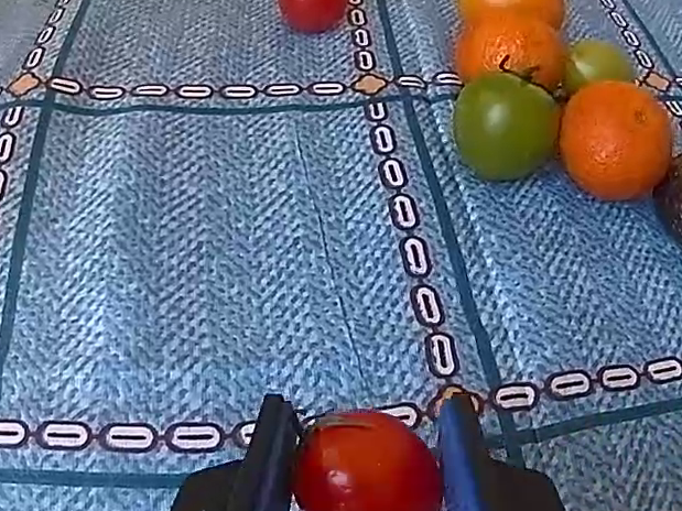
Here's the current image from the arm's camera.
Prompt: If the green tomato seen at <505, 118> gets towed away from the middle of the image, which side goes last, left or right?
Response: left

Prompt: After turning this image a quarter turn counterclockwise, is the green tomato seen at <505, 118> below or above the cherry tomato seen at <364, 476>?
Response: above

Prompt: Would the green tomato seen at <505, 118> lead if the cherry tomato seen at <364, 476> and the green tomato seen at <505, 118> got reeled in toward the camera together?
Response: no

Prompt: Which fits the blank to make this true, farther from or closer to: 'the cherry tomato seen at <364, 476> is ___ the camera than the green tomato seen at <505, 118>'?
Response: closer to

